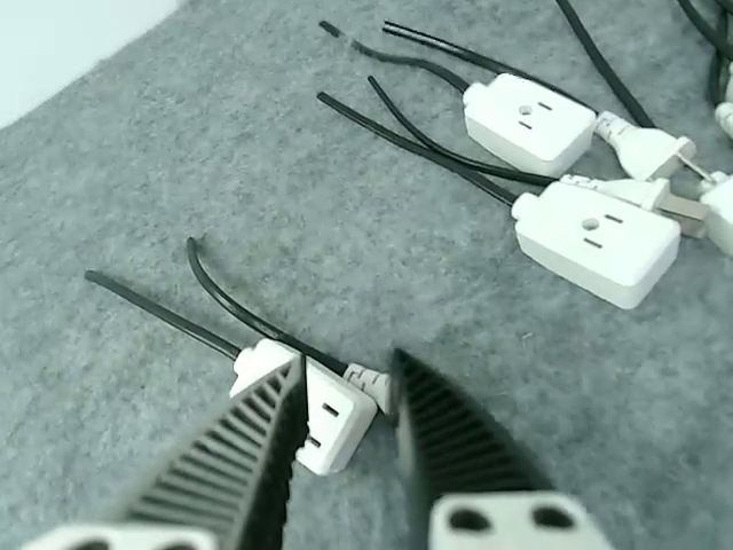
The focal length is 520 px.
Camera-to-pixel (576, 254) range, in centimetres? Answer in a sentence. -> I'd say 17.8 centimeters.
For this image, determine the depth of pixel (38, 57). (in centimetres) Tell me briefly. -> About 36.9 centimeters.
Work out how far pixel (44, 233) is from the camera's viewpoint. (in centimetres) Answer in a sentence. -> It's roughly 31.1 centimeters from the lens.
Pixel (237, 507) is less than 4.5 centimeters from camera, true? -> no
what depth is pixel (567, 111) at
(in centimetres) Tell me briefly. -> Approximately 20.9 centimeters.
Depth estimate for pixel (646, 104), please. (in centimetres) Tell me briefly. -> Close to 22.2 centimeters.
